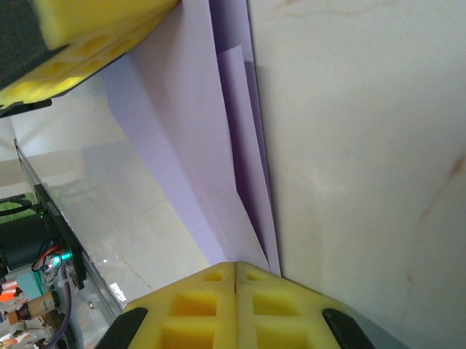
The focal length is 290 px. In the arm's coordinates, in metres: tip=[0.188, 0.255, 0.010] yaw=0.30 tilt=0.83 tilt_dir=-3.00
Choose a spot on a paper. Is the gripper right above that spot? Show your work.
Paper: at (164, 89)
Where the gripper would land: (241, 273)
Offset right in the image ≈ -0.040 m
Offset up in the image ≈ 0.058 m
Image right, in the arm's axes = (cos(yaw), sin(yaw)) = (cos(0.30), sin(0.30)) = (0.955, 0.296)
Image up, in the arm's axes = (-sin(yaw), cos(yaw)) = (-0.296, 0.955)
Move = offset right · image right + offset up · image up = -0.040 · (0.955, 0.296) + 0.058 · (-0.296, 0.955) = (-0.055, 0.044) m
Target = tip + move = (0.188, 0.255) + (-0.055, 0.044) = (0.133, 0.299) m
Length of the move = √((-0.055)² + 0.044²) = 0.070 m
Lined up (within 0.02 m)? 0.070 ≥ 0.02, so no
